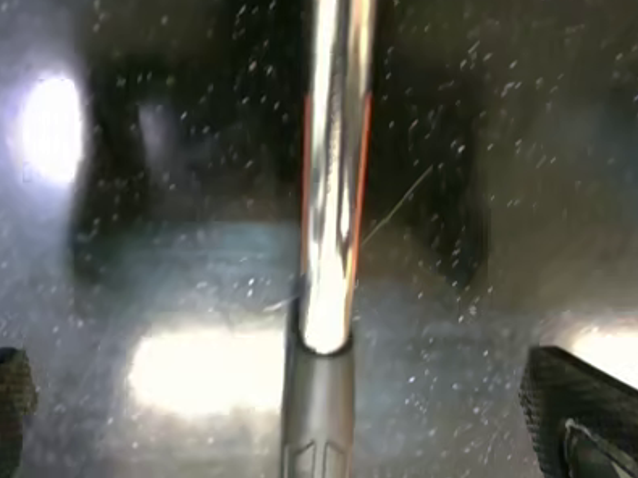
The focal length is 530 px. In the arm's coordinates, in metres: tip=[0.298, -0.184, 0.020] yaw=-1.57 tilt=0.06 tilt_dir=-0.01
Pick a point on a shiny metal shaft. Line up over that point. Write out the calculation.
Shiny metal shaft: pixel (331, 125)
Where the gripper would land: (280, 313)
Error right in the picture ≈ 0.008 m
Error up in the picture ≈ 0.043 m
Picture right, in the arm's axes = (cos(yaw), sin(yaw)) = (cos(-1.57), sin(-1.57)) = (0.001, -1.000)
Picture up, in the arm's axes = (-sin(yaw), cos(yaw)) = (1.000, 0.001)
Move = error right × picture right + error up × picture up = 0.008 × (0.001, -1.000) + 0.043 × (1.000, 0.001) = (0.043, -0.008) m
Goal = tip + move = (0.298, -0.184) + (0.043, -0.008) = (0.341, -0.192) m
Distance to move = √(0.043² + (-0.008)²) = 0.044 m
Lined up before moving (within 0.02 m)? 0.044 ≥ 0.02, so no
